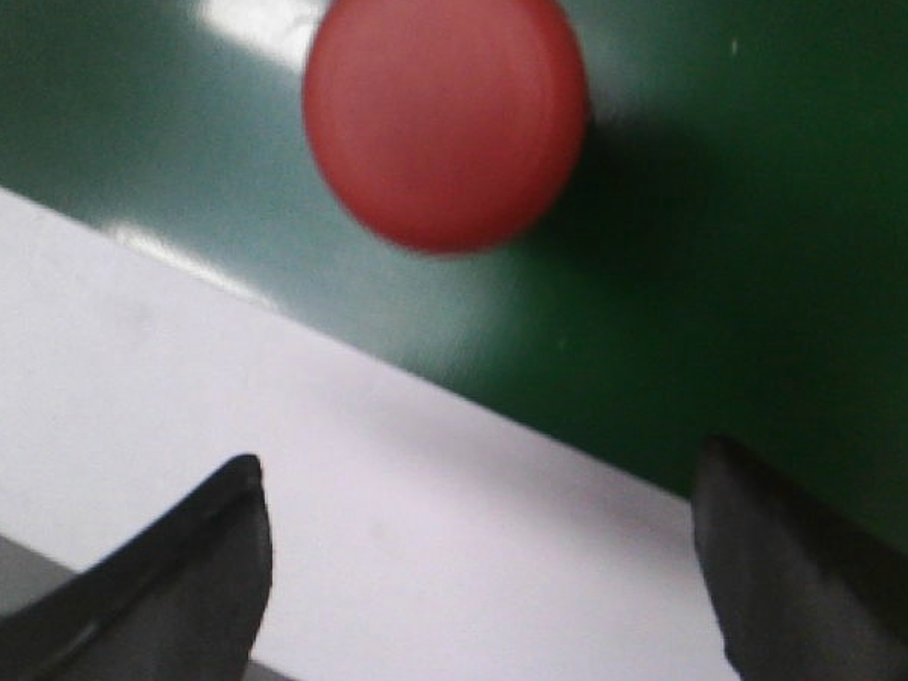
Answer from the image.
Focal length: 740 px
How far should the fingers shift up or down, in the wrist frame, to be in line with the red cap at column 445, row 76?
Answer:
0.065 m up
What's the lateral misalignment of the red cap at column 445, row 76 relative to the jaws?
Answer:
0.006 m to the left
